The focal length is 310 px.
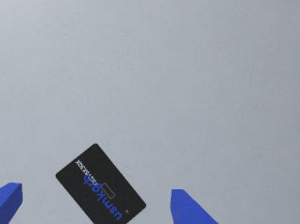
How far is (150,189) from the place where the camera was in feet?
1.058

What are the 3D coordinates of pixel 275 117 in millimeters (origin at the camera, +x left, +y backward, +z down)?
(-142, -365, 7)

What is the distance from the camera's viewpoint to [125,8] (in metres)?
0.342

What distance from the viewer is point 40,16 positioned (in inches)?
12.61

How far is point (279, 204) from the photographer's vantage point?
353mm

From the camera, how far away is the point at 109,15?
0.337 m

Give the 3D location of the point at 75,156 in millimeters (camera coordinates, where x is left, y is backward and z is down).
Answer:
(76, -310, 46)

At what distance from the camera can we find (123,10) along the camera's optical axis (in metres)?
0.341

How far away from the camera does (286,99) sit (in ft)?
1.214

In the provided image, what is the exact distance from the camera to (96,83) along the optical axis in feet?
1.064

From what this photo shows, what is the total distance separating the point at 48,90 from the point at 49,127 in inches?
1.48

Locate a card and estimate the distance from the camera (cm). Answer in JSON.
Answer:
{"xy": [101, 190], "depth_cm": 31.1}
